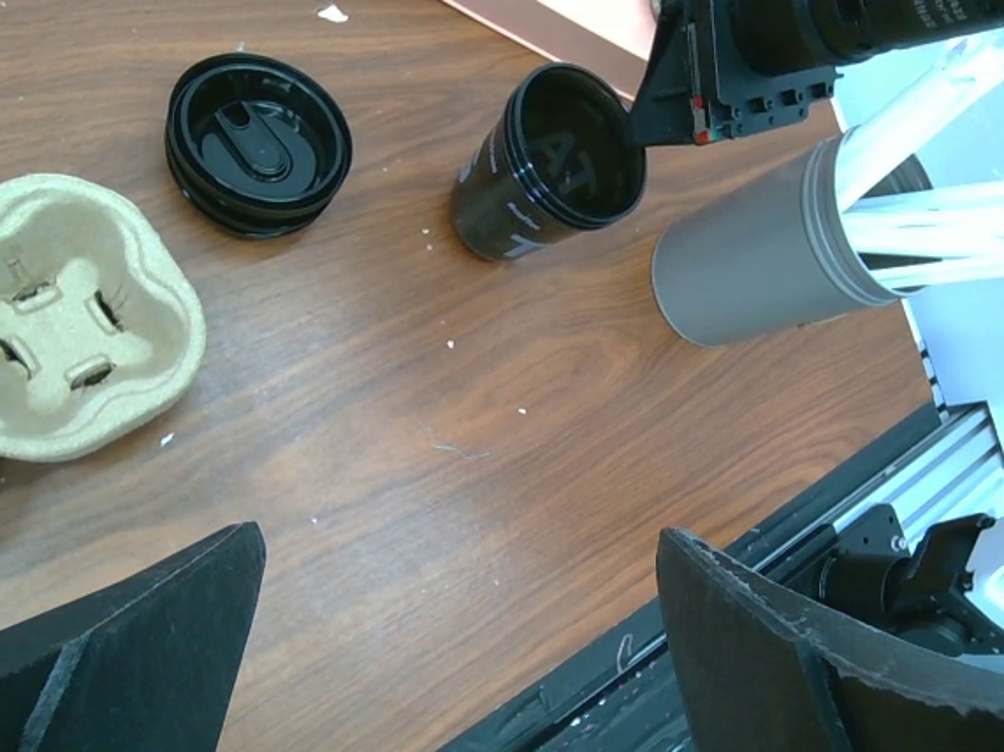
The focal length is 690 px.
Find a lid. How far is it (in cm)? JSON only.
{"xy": [259, 139], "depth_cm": 36.1}
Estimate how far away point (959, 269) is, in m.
0.400
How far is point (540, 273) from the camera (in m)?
0.472
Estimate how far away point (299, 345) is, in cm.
39.2
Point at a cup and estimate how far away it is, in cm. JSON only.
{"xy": [572, 141], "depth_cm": 40.5}
